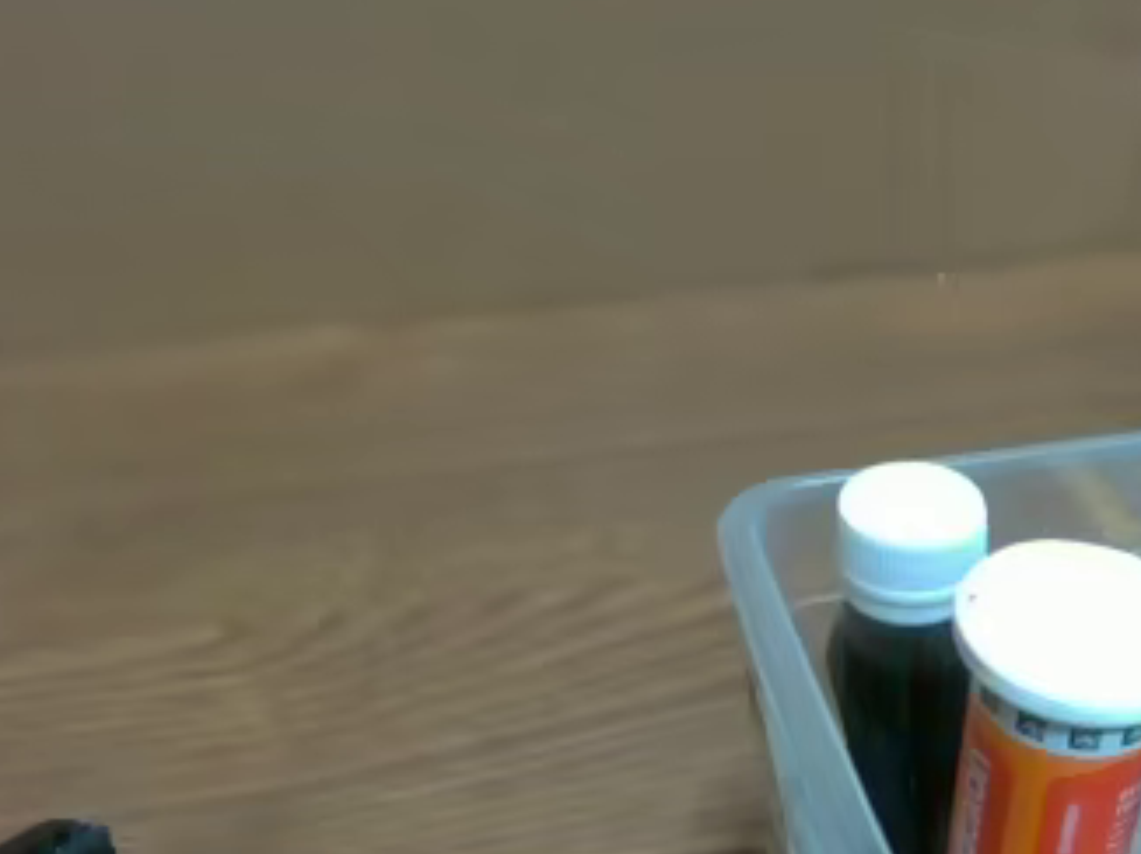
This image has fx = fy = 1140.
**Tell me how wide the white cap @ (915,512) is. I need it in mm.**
approximately 28 mm

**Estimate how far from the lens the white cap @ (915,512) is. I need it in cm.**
approximately 22.1 cm

